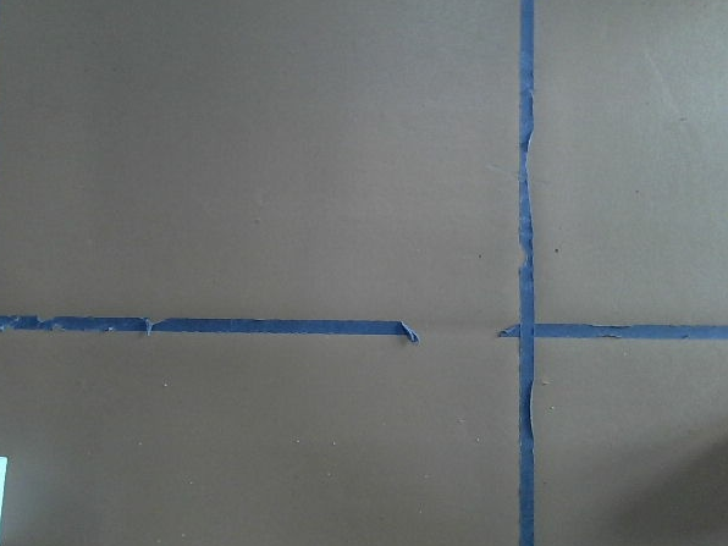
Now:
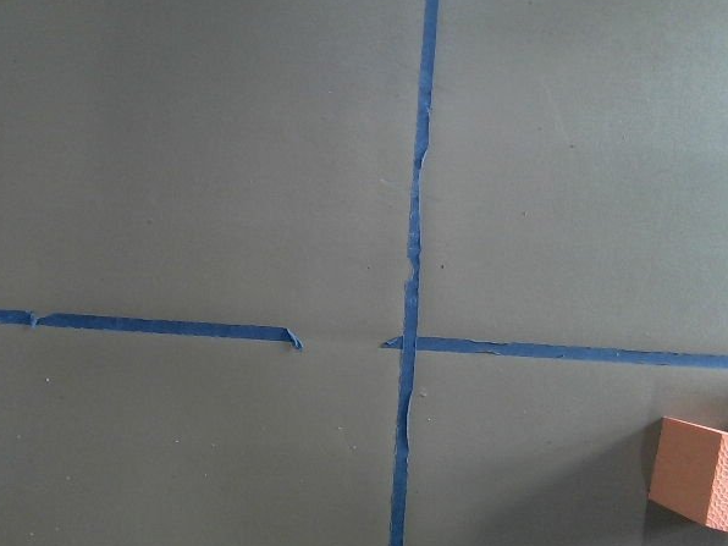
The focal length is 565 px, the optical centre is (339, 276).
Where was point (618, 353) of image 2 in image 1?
out of view
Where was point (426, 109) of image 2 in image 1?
[529, 90]
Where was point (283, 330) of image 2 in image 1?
[398, 323]
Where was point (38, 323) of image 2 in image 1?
[153, 329]
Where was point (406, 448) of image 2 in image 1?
[531, 439]
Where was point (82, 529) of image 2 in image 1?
[209, 534]
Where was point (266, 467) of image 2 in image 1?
[390, 463]
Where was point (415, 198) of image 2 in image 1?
[524, 182]
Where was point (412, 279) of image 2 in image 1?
[526, 265]
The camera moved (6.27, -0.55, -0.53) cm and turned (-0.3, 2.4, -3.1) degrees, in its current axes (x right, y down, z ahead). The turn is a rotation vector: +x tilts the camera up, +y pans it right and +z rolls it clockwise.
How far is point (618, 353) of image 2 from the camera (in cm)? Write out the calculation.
In image 1: out of view, so can't triangulate
Depth by eye: about 41.5 cm
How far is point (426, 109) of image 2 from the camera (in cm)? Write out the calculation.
In image 1: (529, 90)
Lens distortion: small
Corrected for the turn = (529, 90) rotated by (0.3, -2.4, 3.1) degrees = (513, 99)
Shift in x = 513 - 426 = 87 px
Pixels from centre = 513 - 339 = 174 px
Depth = (focal length * move right - pixels from centre * move ahead) / shift = (565 * 6.27 - 174 * (-0.53)) / 87 = (3542.55 - (-92.22)) / 87 = 3634.77 / 87 = 41.8 cm
